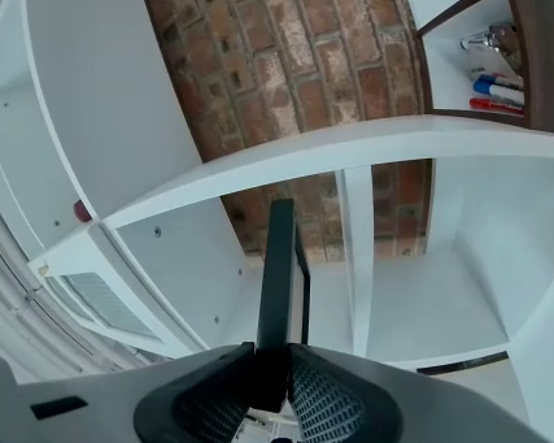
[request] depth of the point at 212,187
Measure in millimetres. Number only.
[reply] 128
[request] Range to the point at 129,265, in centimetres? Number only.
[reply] 19.4
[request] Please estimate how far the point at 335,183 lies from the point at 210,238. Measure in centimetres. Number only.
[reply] 27.8
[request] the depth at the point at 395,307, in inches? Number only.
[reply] 10.7
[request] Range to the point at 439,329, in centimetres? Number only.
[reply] 21.2
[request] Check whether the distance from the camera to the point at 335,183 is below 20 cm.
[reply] no
